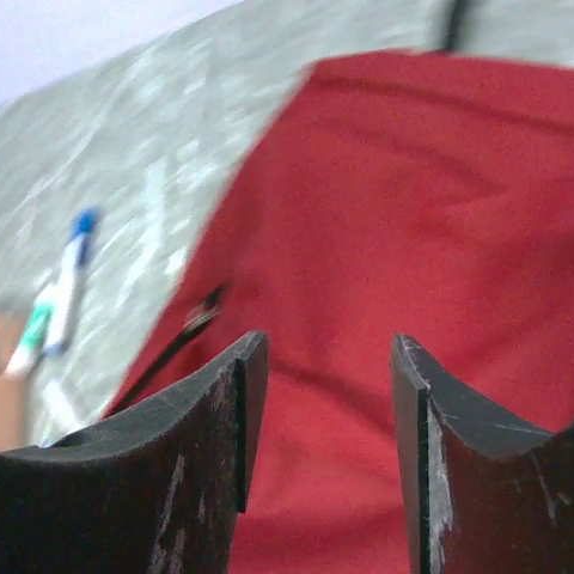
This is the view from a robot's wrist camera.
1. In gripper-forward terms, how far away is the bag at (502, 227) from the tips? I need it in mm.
118 mm.
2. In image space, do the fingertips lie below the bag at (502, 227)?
Yes.
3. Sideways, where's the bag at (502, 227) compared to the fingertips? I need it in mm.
Right: 86 mm.
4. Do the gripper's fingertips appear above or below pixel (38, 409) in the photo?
Above.
